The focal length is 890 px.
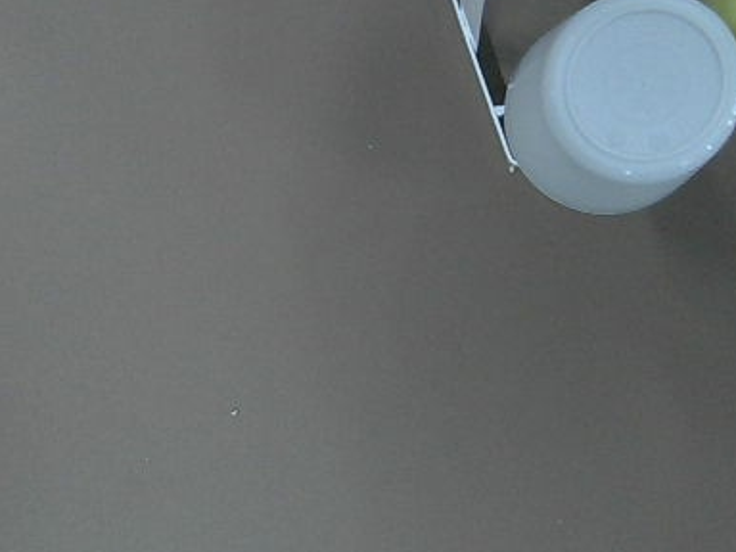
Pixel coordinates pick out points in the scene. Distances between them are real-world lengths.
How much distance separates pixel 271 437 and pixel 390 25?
204mm

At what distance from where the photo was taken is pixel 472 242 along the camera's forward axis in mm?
417

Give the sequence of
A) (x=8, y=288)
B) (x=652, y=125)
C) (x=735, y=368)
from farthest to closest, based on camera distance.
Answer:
(x=8, y=288) > (x=735, y=368) > (x=652, y=125)

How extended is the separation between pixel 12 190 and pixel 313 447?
0.641 feet

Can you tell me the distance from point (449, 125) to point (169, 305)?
0.16 meters

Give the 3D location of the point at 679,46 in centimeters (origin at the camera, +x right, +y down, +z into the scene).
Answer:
(8.7, -6.4, 25.1)

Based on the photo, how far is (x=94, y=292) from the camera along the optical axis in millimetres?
436

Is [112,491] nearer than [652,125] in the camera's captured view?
No

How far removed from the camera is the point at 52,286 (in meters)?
0.44

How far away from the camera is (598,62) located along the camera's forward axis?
10.04 inches

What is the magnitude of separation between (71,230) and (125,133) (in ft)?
0.18

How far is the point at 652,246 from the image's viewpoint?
410 millimetres

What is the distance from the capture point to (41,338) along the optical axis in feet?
1.44

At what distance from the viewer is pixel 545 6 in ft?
1.34

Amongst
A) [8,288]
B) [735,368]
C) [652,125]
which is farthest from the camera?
[8,288]

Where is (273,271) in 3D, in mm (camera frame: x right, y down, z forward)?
(-46, -2, 427)

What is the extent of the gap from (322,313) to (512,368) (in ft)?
0.30

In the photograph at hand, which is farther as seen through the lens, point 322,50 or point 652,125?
point 322,50

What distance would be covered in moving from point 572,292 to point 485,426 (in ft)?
0.24

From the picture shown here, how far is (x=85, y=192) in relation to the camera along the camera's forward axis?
1.421ft

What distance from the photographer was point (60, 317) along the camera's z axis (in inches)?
17.25

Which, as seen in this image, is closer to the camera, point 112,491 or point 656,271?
point 656,271

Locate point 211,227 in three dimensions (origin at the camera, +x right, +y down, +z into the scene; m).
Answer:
(-0.076, -0.024, 0.428)
